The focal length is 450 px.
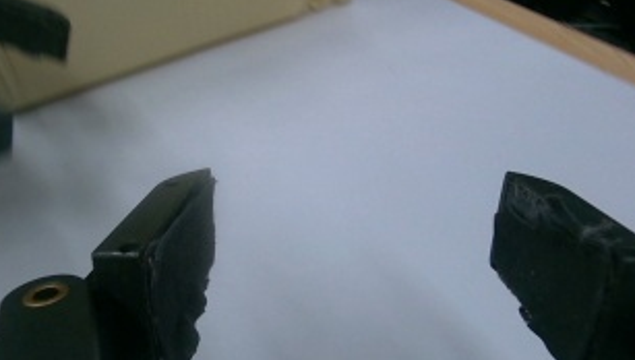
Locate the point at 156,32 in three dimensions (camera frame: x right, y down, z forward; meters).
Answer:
(-0.119, -0.109, 0.330)

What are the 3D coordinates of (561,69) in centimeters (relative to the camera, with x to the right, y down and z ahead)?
(20.6, -9.4, 38.3)

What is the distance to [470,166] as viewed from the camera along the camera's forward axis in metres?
0.294

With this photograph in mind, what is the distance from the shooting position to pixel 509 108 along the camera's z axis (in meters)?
0.340

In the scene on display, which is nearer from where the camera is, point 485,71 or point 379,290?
point 379,290

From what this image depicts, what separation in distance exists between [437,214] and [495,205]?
0.038 m

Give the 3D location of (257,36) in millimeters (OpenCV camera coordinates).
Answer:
(-53, -126, 392)

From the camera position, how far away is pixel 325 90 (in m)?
0.344

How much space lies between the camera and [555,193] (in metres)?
0.086

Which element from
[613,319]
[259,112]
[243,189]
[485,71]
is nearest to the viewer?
[613,319]

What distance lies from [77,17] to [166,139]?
97 mm

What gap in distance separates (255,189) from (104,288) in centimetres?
20.2

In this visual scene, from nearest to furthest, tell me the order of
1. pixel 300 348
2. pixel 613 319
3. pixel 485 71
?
pixel 613 319
pixel 300 348
pixel 485 71

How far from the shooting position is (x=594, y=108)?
1.135ft

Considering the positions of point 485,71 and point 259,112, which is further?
point 485,71

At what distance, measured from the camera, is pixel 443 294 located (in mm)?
227

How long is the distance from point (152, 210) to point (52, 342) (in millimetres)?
28

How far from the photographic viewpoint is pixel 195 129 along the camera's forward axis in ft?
0.996

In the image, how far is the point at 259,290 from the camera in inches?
8.78

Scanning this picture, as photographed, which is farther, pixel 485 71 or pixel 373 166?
pixel 485 71

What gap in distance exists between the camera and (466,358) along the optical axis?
0.673 ft

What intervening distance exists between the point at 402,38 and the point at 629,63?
0.200 meters

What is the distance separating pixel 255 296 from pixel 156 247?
15.8cm
